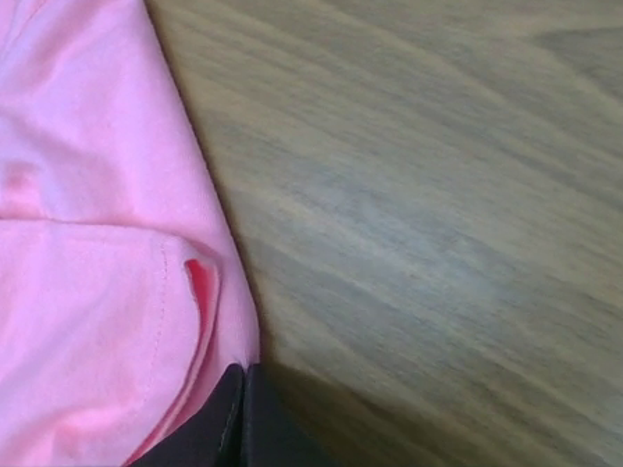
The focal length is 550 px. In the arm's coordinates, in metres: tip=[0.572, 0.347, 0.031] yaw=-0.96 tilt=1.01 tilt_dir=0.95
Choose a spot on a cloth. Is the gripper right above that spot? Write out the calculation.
Cloth: pixel (36, 302)
Going straight down, the gripper lands at: (264, 375)
Gap right in the image ≈ -0.088 m
Gap up in the image ≈ 0.025 m
Image right, in the arm's axes = (cos(yaw), sin(yaw)) = (cos(-0.96), sin(-0.96)) = (0.574, -0.819)
Image up, in the arm's axes = (-sin(yaw), cos(yaw)) = (0.819, 0.574)
Move = gap right * image right + gap up * image up = -0.088 * (0.574, -0.819) + 0.025 * (0.819, 0.574) = (-0.030, 0.086) m
Target = tip + move = (0.572, 0.347) + (-0.030, 0.086) = (0.542, 0.433) m
Length of the move = sqrt((-0.030)^2 + 0.086^2) = 0.091 m
Lined up (within 0.02 m)? 0.091 >= 0.02, so no
